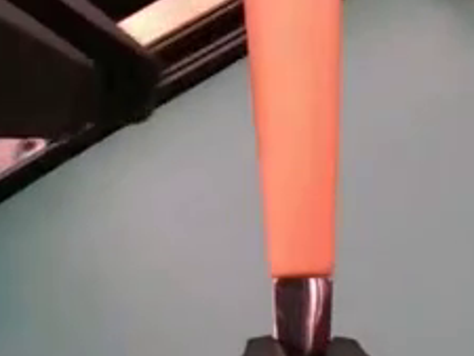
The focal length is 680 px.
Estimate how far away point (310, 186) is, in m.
0.107
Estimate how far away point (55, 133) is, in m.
0.101
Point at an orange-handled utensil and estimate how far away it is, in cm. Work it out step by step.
Position in the image: (302, 133)
Opposite edges: (255, 121), (338, 121)
Size in the image = 338 - 255 = 83 px
Real size ≈ 1.3 cm
Distance = focal length · real size / size in the image = 680 · 1.3 / 83 = 10.7 cm
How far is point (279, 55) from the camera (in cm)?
10.5
